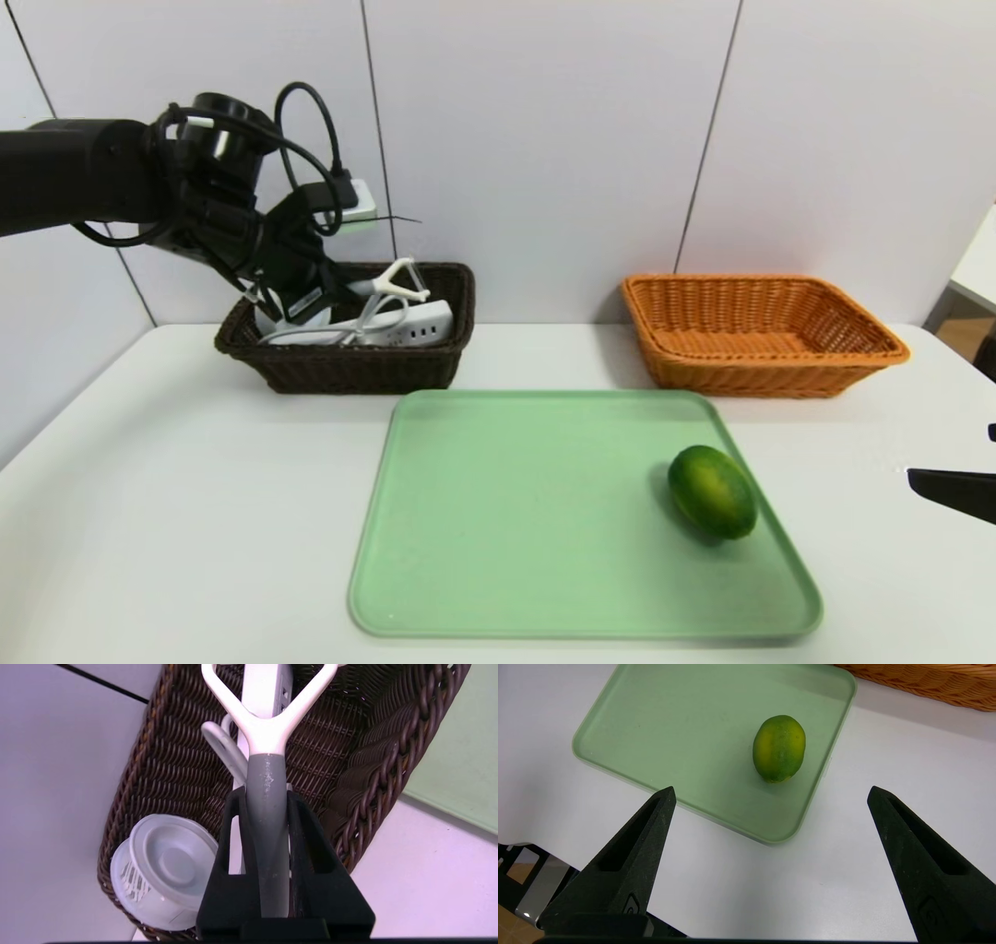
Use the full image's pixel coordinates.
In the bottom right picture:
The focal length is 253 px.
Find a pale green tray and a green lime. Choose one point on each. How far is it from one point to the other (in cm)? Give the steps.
Pale green tray: at (684, 730), depth: about 38.3 cm
Green lime: at (779, 748), depth: about 28.4 cm
Difference across the image: about 14.1 cm
Depth difference = 38.3 - 28.4 = 9.9 cm
Straight-line distance = sqrt(difference across the image^2 + depth difference^2) = sqrt(14.1^2 + 9.9^2) = 17.2 cm
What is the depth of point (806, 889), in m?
0.301
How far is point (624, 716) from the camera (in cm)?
40.7
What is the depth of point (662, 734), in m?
0.388
